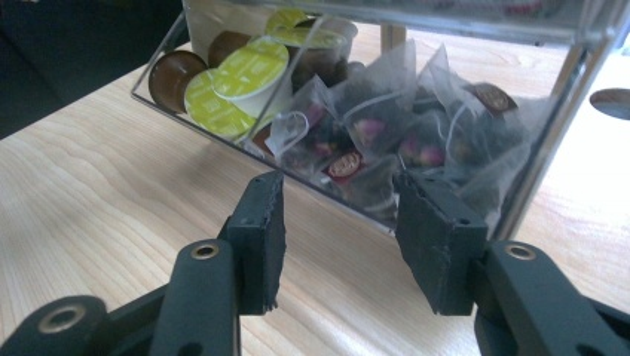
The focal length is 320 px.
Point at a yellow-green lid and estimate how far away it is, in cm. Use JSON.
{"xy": [250, 70], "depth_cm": 20.2}
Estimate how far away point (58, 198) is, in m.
0.29
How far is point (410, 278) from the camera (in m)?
0.19
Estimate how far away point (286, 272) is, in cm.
20.6
